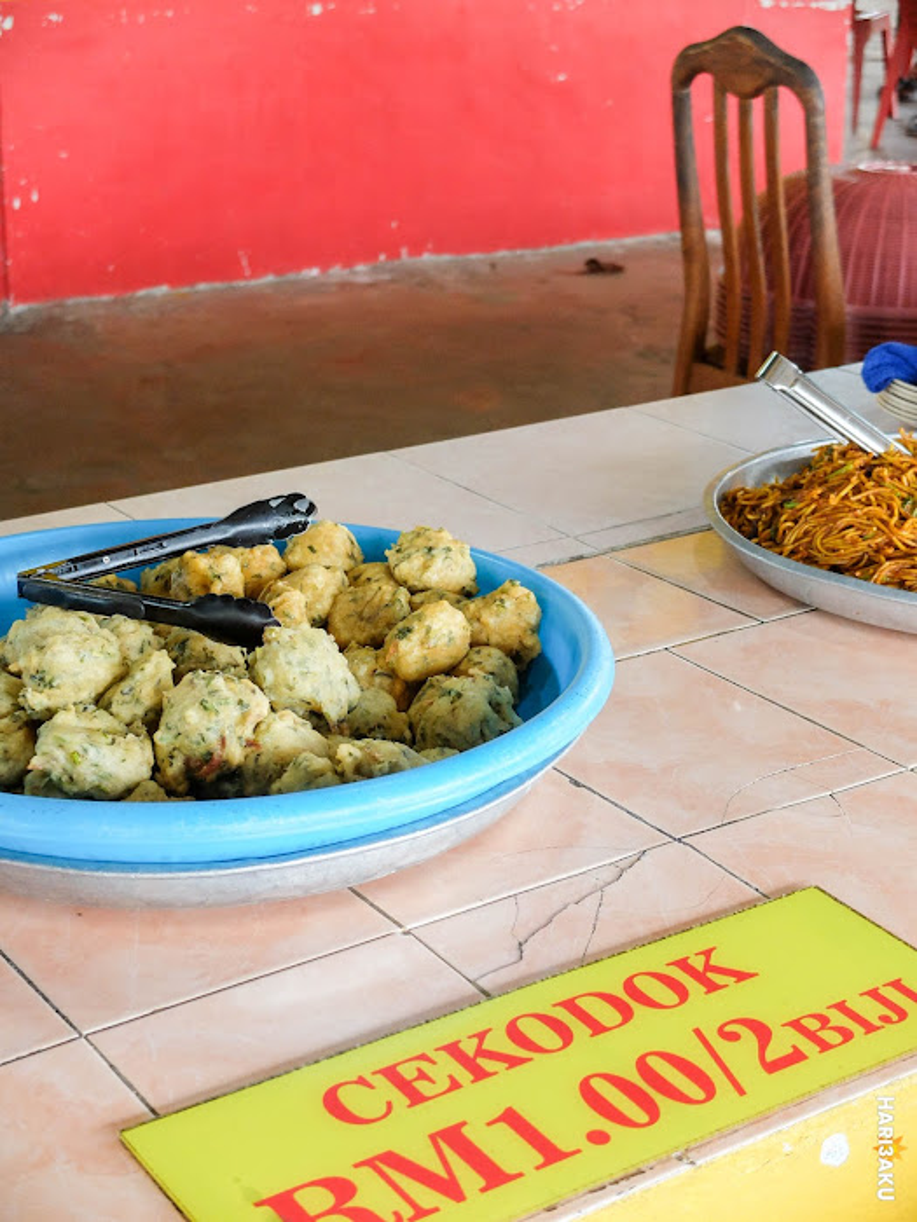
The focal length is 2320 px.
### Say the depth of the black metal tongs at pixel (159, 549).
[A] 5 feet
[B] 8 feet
[A] 5 feet

